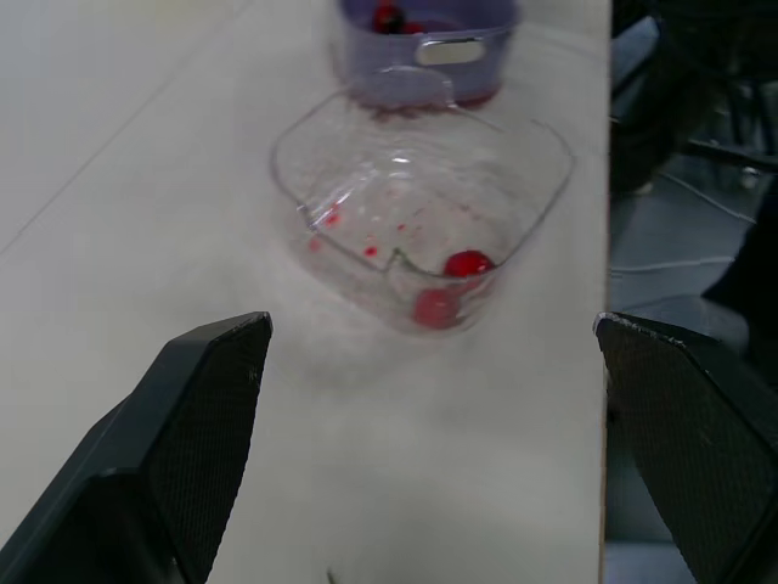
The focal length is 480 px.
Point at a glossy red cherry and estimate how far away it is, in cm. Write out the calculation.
Location: (471, 262)
Edge pixels: (444, 267), (491, 259)
Span in the image = √((491 - 444)² + (267 - 259)²) = 48 px
True span ≈ 3.0 cm
Depth = focal length · true span / span in the image = 480 · 3.0 / 48 = 30.0 cm
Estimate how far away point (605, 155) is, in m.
0.41
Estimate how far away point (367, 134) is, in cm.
39.2
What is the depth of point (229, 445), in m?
0.08
